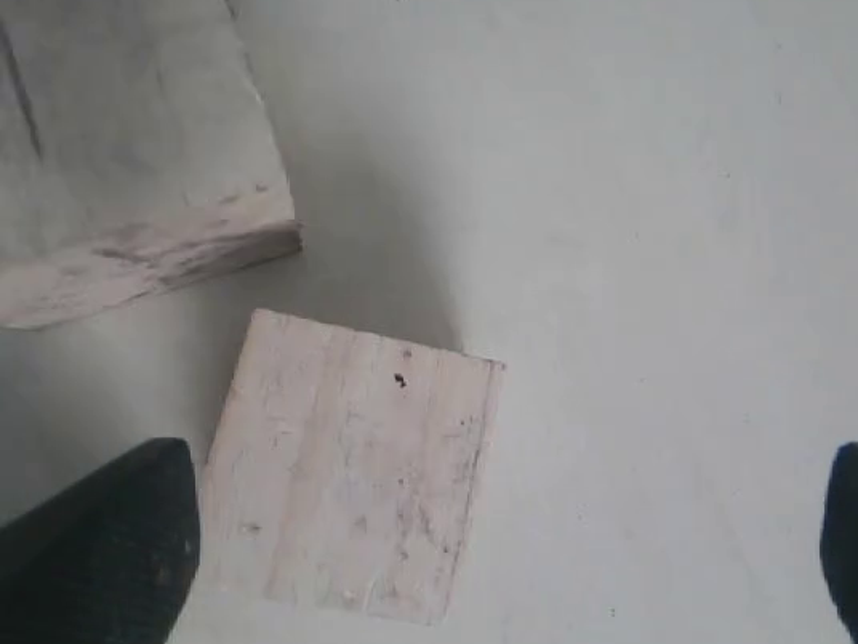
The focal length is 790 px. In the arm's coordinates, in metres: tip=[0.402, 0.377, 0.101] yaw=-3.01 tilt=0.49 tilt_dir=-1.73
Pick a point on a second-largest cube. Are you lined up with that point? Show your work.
Second-largest cube: pixel (352, 484)
Spot straight below the gripper: (468, 455)
Gap right in the image ~ -0.023 m
Gap up in the image ~ -0.006 m
Image right, in the arm's axes = (cos(yaw), sin(yaw)) = (cos(-3.01), sin(-3.01)) = (-0.991, -0.131)
Image up, in the arm's axes = (-sin(yaw), cos(yaw)) = (0.131, -0.991)
Move = gap right * image right + gap up * image up = -0.023 * (-0.991, -0.131) + (-0.006) * (0.131, -0.991) = (0.022, 0.009) m
Target = tip + move = (0.402, 0.377) + (0.022, 0.009) = (0.424, 0.386) m
Length of the move = sqrt(0.022**2 + 0.009**2) = 0.024 m
Lined up (within 0.02 m)? 0.024 >= 0.02, so no
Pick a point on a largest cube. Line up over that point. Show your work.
Largest cube: pixel (120, 117)
Spot straight below the gripper: (468, 455)
Gap right in the image ~ -0.072 m
Gap up in the image ~ 0.067 m
Image right, in the arm's axes = (cos(yaw), sin(yaw)) = (cos(-3.01), sin(-3.01)) = (-0.991, -0.131)
Image up, in the arm's axes = (-sin(yaw), cos(yaw)) = (0.131, -0.991)
Move = gap right * image right + gap up * image up = -0.072 * (-0.991, -0.131) + 0.067 * (0.131, -0.991) = (0.080, -0.057) m
Target = tip + move = (0.402, 0.377) + (0.080, -0.057) = (0.482, 0.320) m
Length of the move = sqrt(0.080**2 + (-0.057)**2) = 0.098 m
Lined up before moving (within 0.02 m)? 0.098 >= 0.02, so no
